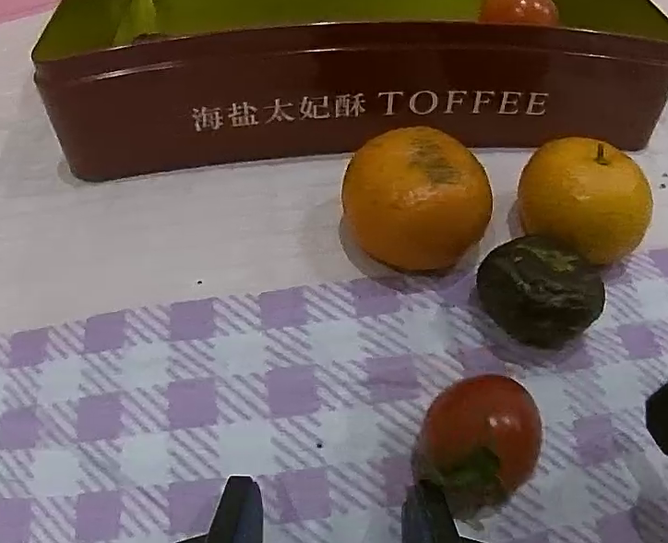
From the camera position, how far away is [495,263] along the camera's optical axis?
0.142 metres

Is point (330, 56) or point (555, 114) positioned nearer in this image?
point (330, 56)

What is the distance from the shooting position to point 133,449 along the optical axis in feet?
0.432

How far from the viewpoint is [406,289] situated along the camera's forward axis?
163mm

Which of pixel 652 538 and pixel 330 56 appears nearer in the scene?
pixel 652 538

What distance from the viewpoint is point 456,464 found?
0.111 meters

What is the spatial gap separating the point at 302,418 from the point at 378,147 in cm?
7.6

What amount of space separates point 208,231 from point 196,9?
0.175 meters

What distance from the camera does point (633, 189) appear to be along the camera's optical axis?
5.92 inches

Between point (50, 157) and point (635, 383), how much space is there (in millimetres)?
222

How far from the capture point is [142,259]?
17.0 cm

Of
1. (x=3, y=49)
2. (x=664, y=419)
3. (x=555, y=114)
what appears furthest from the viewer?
(x=3, y=49)

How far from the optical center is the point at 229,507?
10.1 centimetres

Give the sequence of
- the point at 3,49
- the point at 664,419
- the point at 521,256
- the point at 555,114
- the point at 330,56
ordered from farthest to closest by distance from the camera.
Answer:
the point at 3,49 > the point at 555,114 > the point at 330,56 > the point at 521,256 > the point at 664,419

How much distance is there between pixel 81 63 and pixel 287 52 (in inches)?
2.55

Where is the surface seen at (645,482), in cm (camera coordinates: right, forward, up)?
(8.2, 12.6, -5.3)

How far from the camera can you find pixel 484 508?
12.3 centimetres

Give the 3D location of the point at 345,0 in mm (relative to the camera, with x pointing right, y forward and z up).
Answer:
(6, 282, 147)

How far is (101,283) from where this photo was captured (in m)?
0.165

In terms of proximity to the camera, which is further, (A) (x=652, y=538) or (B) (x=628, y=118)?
(B) (x=628, y=118)

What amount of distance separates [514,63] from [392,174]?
0.068m

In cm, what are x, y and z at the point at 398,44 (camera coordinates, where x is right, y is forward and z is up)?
(2.0, 16.8, 7.2)

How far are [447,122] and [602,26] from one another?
120 millimetres
